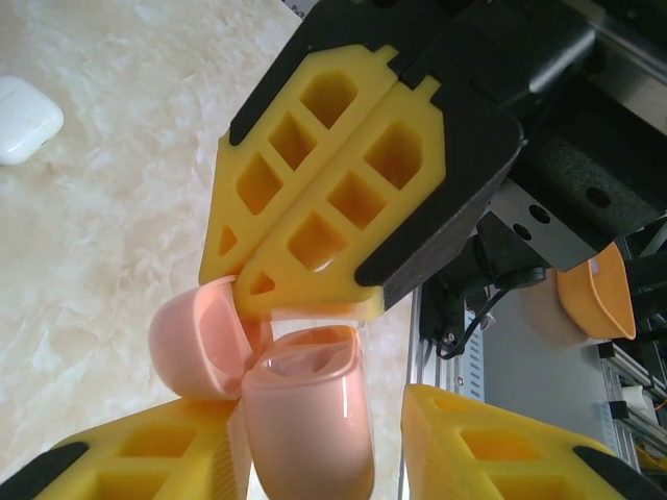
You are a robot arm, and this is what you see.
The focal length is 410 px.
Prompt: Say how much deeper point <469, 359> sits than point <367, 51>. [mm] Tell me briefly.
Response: How much farther point <469, 359> is than point <367, 51> from the camera: 421 millimeters.

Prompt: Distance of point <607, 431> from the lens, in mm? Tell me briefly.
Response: From the viewpoint of this photo, point <607, 431> is 676 millimeters away.

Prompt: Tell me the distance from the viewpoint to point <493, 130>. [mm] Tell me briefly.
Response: Point <493, 130> lies at roughly 70 millimeters from the camera.

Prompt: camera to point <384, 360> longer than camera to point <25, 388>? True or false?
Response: True.

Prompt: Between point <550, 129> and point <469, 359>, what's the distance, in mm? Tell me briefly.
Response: The distance from point <550, 129> to point <469, 359> is 456 millimeters.

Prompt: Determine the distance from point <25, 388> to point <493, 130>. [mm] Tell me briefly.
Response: Point <25, 388> and point <493, 130> sit about 269 millimeters from each other.

